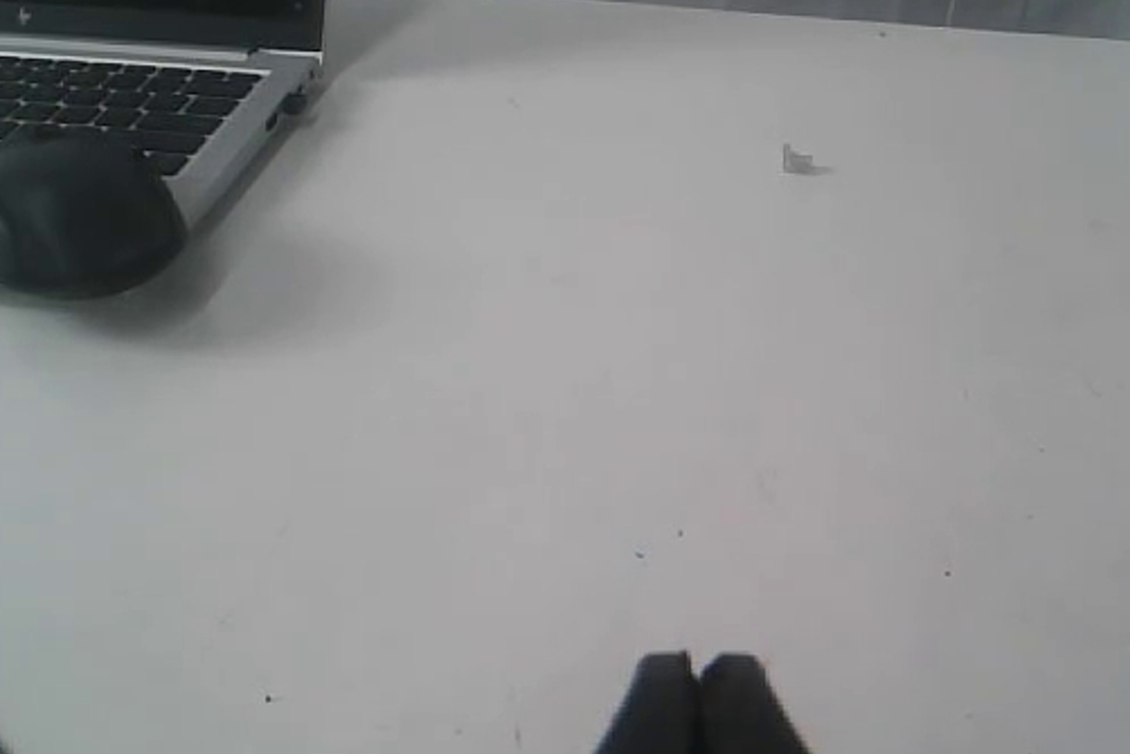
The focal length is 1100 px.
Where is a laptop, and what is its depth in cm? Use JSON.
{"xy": [127, 84], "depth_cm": 49.4}
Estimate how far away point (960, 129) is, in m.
0.555
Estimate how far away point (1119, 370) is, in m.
0.399
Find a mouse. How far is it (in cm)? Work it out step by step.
Position in the image: (68, 212)
Opposite edges: (70, 136), (85, 297)
Apparent size = sqrt((85 - 70)**2 + (297 - 136)**2) = 162 px
True size ~ 5.6 cm
Distance from the camera = focal length * true size / apparent size = 1100 * 5.6 / 162 = 38.0 cm
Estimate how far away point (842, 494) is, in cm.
34.0
